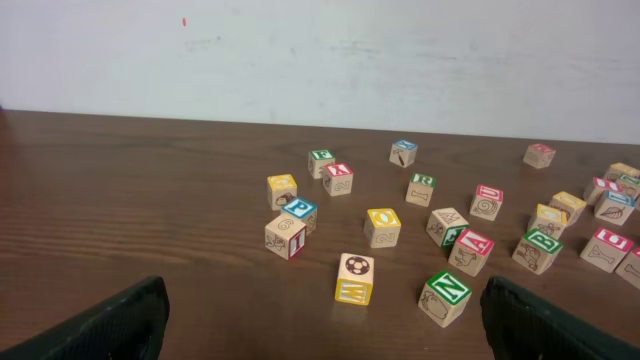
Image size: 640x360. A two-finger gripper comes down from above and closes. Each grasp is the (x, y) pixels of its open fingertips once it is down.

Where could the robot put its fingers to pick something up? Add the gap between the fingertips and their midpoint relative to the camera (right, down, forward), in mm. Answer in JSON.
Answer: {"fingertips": [[505, 250], [562, 265]], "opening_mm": 55, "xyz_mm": [223, 82, 341]}

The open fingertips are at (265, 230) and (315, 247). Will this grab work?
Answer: Yes

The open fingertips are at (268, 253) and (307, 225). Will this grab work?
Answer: No

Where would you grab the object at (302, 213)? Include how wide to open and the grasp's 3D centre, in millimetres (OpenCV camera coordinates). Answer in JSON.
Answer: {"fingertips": [[258, 239], [305, 256]], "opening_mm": 54, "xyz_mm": [-42, 68, 329]}

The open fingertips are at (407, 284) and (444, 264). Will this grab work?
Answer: No

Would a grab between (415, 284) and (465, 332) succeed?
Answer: Yes

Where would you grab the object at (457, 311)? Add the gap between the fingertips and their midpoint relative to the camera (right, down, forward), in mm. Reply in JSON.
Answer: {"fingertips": [[398, 286], [488, 329]], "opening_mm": 78, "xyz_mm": [103, 110, 282]}

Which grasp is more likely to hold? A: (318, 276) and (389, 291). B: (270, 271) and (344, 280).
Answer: A

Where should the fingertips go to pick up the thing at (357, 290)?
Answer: [[325, 281], [381, 290]]

